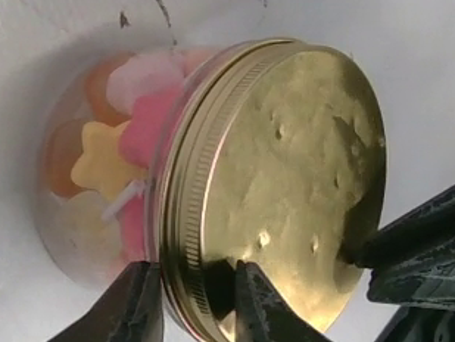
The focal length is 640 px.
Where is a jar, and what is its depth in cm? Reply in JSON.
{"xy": [211, 165], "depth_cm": 13.5}
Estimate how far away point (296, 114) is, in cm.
15.2
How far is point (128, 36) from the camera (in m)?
0.19
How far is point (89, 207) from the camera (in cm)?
16.1
